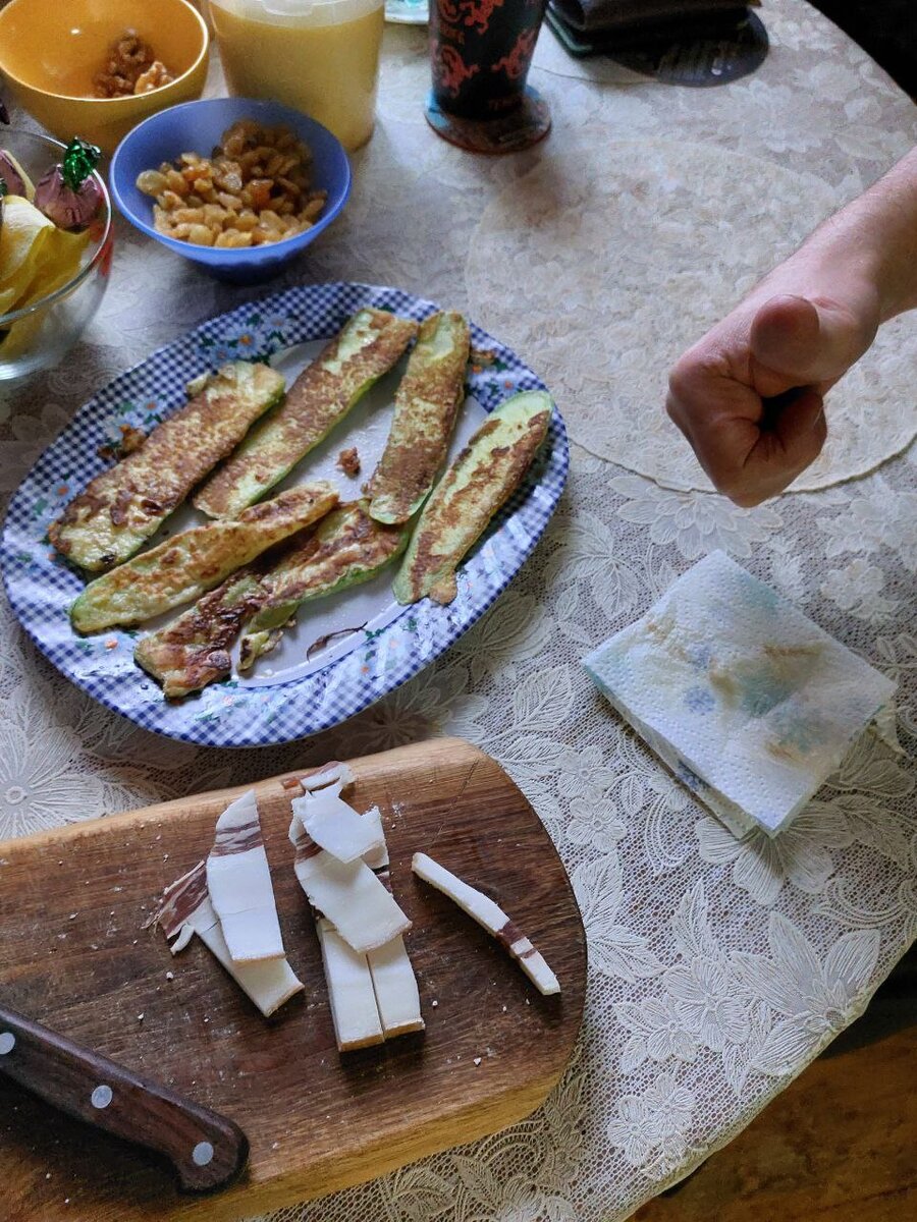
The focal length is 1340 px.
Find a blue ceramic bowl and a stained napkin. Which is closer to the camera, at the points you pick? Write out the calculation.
Blue ceramic bowl: at (203, 140), depth ≈ 78.3 cm
Stained napkin: at (740, 692), depth ≈ 63.1 cm
Compare the depths: 63.1 < 78.3
Closer to the camera: stained napkin
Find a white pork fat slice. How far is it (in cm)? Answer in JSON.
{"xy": [244, 885], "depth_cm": 54.6}
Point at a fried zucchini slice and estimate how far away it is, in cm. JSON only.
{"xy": [197, 561], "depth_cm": 65.2}
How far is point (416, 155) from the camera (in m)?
0.87
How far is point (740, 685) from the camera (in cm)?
63.3
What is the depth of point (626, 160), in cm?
87.3
